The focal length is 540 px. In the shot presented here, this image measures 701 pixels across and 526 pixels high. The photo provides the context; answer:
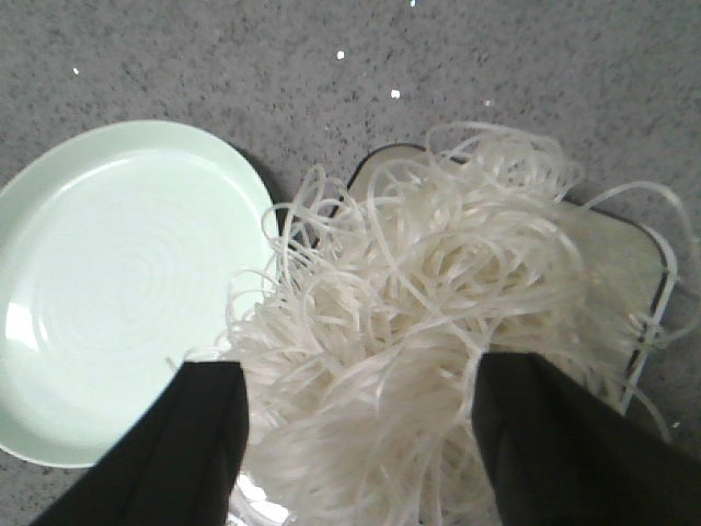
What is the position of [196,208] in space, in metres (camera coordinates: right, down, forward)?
(-0.084, -0.023, 0.303)

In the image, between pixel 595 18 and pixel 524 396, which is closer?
pixel 524 396

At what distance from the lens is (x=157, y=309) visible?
284 mm

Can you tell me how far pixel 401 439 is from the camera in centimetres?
16.0

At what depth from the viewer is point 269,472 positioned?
0.166 m

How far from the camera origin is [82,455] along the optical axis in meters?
0.250

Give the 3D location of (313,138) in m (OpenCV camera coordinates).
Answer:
(-0.019, -0.064, 0.310)

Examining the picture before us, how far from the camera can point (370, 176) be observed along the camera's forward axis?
25.2 centimetres

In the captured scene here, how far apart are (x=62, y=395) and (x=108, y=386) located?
0.083 feet

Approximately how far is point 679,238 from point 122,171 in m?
0.298

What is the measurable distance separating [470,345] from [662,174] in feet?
0.550

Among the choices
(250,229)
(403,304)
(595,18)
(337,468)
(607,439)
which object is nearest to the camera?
(607,439)

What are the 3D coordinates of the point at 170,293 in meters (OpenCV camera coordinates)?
(-0.094, 0.023, 0.286)

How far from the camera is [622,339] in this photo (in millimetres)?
209

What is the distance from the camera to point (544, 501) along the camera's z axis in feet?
0.242

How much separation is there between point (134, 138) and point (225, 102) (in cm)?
5.8

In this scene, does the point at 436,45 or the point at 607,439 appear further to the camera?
the point at 436,45

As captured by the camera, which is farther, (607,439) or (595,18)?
(595,18)

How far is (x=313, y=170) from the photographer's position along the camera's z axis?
300 millimetres

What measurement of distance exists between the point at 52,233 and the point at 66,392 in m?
0.095

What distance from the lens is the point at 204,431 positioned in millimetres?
83

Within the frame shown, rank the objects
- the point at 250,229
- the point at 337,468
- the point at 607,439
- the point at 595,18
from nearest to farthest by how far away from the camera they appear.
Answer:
1. the point at 607,439
2. the point at 337,468
3. the point at 250,229
4. the point at 595,18
